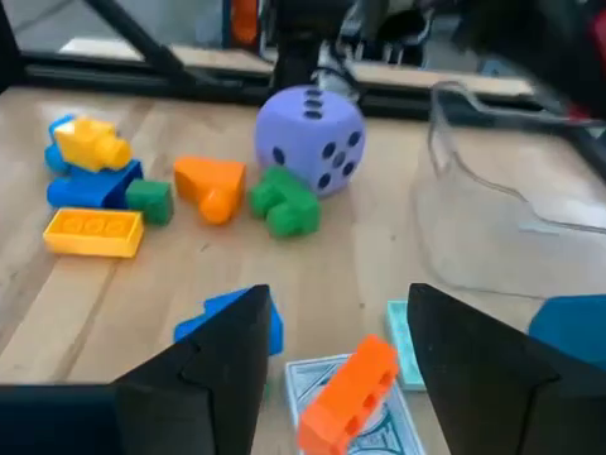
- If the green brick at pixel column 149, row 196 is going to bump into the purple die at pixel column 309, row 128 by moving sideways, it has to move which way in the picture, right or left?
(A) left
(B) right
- B
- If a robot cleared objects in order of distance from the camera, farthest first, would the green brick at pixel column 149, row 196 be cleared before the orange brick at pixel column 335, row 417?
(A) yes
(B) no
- A
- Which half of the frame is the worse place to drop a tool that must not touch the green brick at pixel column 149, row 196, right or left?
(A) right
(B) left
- B
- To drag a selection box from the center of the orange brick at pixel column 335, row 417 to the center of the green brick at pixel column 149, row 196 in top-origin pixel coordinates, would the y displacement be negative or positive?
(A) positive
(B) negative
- B
